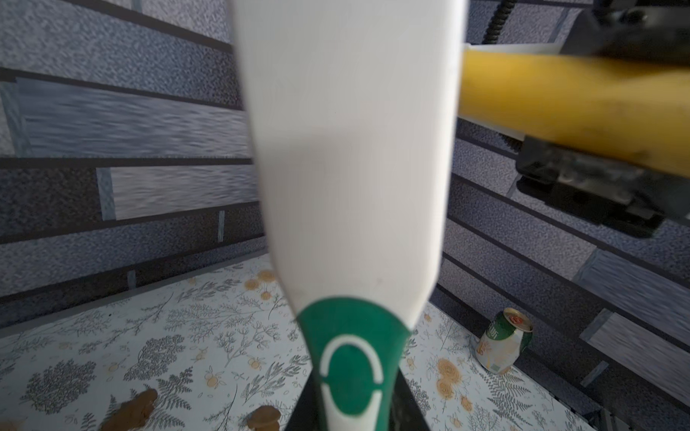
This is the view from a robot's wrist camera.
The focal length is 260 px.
relative depth point x=137, y=230 wrt the worktop near x=101, y=338	71 millimetres
camera depth of point x=118, y=136	363 millimetres
point x=219, y=367 depth (from camera)	371 millimetres
